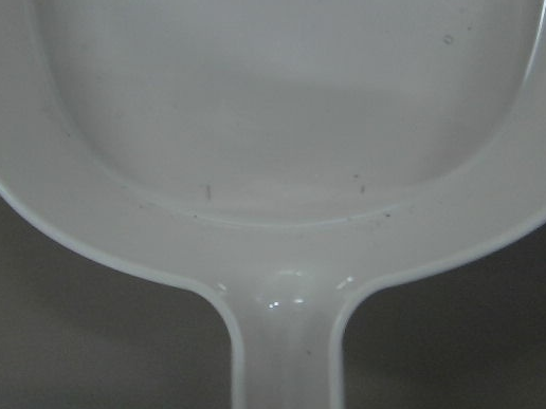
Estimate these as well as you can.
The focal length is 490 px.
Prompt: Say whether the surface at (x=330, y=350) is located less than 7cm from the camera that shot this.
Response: No

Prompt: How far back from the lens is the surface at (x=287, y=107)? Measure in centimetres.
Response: That's 20.0cm.

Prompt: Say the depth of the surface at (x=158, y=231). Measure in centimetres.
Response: It's 17.9cm away.

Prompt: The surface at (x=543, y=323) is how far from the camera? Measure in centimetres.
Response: Roughly 23.1cm from the viewpoint.

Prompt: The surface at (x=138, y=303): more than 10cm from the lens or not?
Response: Yes

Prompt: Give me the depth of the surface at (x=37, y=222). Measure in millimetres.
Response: That's 160mm.

